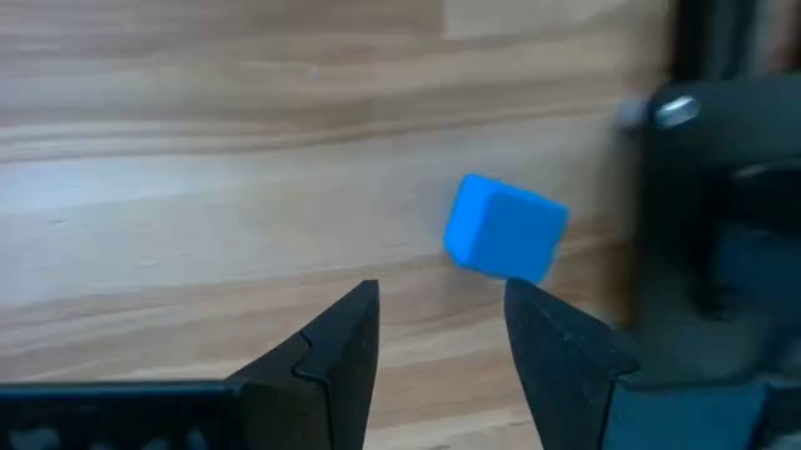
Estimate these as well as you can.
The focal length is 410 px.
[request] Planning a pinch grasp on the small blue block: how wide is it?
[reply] 0.043 m
